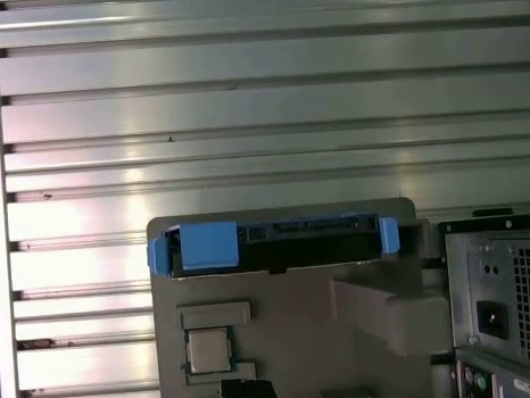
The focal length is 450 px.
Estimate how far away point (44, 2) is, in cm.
37.4
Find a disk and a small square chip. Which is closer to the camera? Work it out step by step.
Disk: at (280, 246), depth ≈ 21.3 cm
Small square chip: at (207, 349), depth ≈ 34.7 cm
Comparison: 21.3 < 34.7
Answer: disk
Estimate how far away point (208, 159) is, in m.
0.371
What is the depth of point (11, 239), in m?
0.364
